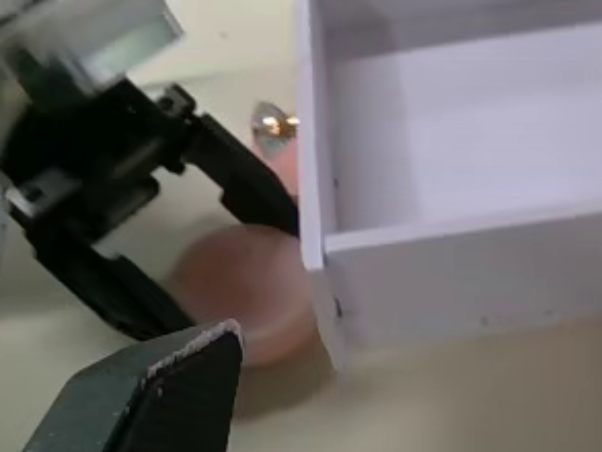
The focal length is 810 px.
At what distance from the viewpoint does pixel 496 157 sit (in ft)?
0.81

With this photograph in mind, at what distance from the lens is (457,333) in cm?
21.5

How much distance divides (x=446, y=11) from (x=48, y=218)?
6.16 inches

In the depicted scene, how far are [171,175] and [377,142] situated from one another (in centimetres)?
14.0

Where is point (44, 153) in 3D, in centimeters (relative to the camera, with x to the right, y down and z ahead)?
(-8.6, -2.4, 29.4)

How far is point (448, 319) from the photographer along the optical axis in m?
0.21

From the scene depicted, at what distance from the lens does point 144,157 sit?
0.987 feet

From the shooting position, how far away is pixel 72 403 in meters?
0.07

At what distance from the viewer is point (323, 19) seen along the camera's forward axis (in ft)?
0.96

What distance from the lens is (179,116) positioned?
0.31 m

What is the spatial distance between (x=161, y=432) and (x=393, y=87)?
216 mm

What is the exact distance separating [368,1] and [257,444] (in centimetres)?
16.1

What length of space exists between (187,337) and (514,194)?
0.536 feet

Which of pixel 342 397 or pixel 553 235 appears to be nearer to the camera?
pixel 553 235

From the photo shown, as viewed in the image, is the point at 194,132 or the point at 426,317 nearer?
the point at 426,317

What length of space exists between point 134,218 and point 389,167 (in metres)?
0.15

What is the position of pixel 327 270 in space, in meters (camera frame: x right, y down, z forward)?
(0.007, 0.011, 0.192)

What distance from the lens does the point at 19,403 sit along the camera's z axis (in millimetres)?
315

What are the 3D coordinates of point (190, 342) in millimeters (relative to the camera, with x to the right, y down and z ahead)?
(-12, 13, 91)

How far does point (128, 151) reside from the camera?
30.0 cm

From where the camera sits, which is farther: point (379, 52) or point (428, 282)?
point (379, 52)
